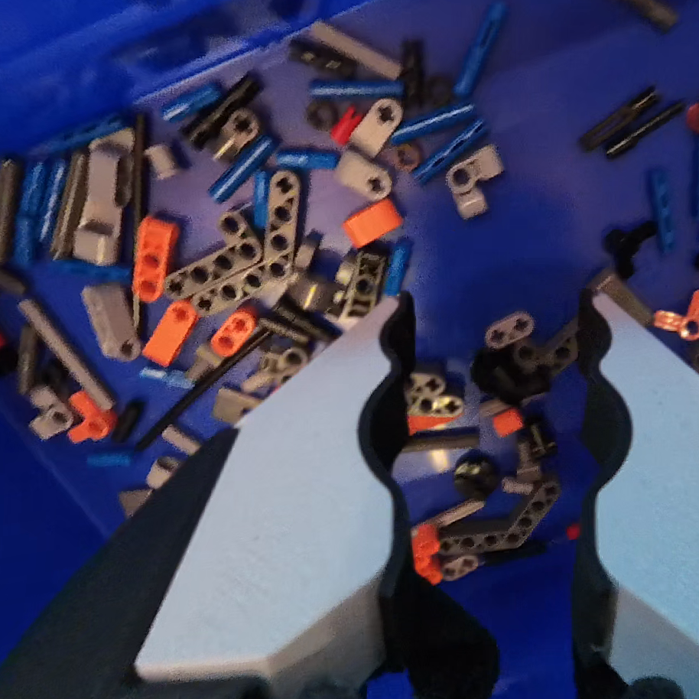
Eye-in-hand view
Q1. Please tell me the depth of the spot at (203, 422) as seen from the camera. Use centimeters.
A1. Somewhere near 22.0 cm.

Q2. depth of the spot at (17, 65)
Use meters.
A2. The depth is 0.133 m.

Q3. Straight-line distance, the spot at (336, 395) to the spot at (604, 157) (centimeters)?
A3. Estimated: 11.1 cm.

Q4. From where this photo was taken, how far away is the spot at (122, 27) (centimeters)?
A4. 13.0 cm from the camera.

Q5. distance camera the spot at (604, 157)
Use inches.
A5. Depth: 6.3 in.

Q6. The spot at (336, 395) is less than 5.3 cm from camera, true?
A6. no

